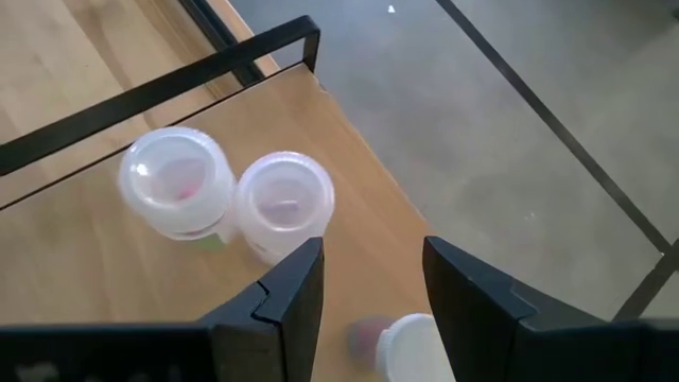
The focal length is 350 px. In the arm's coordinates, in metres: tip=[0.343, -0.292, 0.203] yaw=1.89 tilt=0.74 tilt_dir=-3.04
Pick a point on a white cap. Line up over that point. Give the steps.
White cap: pixel (411, 359)
Going straight down, the gripper lands at: (343, 274)
Offset right in the image ≈ 0.009 m
Offset up in the image ≈ -0.031 m
Image right, in the arm's axes = (cos(yaw), sin(yaw)) = (cos(1.89), sin(1.89)) = (-0.314, 0.949)
Image up, in the arm's axes = (-sin(yaw), cos(yaw)) = (-0.949, -0.314)
Move = offset right × image right + offset up × image up = 0.009 × (-0.314, 0.949) + (-0.031) × (-0.949, -0.314) = (0.027, 0.018) m
Goal = tip + move = (0.343, -0.292) + (0.027, 0.018) = (0.370, -0.274) m
Length of the move = √(0.027² + 0.018²) = 0.032 m
Already lined up (within 0.02 m)? 0.032 ≥ 0.02, so no
